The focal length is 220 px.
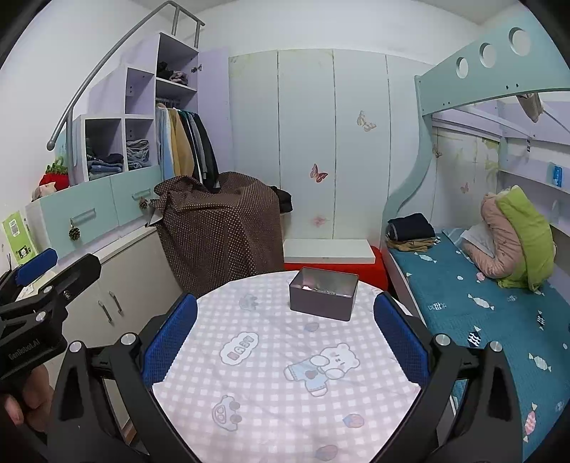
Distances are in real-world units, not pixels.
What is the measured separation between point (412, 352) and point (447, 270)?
1314 millimetres

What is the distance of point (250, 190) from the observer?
110.3 centimetres

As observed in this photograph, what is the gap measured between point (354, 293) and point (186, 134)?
128.1 cm

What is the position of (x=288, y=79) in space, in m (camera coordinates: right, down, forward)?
(0.029, -1.072, 1.286)

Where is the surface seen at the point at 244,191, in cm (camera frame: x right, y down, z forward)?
(-19.4, -19.6, 105.3)

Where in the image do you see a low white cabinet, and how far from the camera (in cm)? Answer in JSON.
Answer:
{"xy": [118, 271], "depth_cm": 70.1}

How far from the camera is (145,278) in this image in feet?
2.824

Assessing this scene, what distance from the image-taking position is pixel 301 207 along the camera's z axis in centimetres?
161.2

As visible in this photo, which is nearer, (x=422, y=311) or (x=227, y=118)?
(x=422, y=311)

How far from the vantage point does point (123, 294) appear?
2.347 feet

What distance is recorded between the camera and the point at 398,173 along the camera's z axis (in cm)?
139.6

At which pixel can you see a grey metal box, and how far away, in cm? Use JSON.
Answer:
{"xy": [323, 298], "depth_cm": 44.3}

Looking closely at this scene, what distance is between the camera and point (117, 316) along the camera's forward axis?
66.2cm

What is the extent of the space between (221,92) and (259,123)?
1.261ft

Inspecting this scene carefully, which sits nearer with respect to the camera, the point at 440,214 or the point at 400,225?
the point at 400,225

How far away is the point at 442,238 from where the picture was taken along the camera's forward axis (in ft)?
4.481

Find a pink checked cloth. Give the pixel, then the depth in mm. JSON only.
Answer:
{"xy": [271, 385], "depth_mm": 304}

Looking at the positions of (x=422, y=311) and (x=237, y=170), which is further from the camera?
(x=237, y=170)

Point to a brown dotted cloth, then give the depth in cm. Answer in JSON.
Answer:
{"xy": [221, 228], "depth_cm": 90.3}

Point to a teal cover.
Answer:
(481, 313)

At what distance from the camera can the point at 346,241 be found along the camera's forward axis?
1.591 meters

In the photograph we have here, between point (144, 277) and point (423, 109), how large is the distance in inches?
77.44
